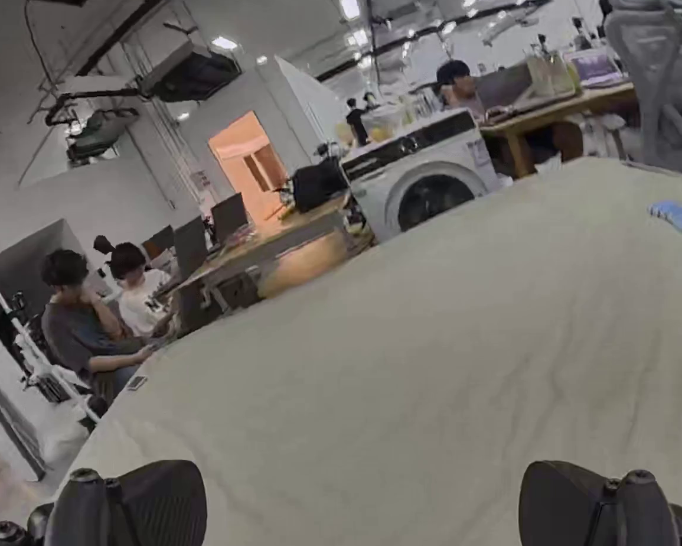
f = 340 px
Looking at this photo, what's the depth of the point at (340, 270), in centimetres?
About 108.6cm from the camera.

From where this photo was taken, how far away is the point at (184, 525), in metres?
0.076m.

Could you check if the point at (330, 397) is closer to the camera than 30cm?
no

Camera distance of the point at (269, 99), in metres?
5.650m, roughly.

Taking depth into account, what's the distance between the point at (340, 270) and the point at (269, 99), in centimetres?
Best guess: 573.3cm.

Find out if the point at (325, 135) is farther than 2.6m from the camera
yes

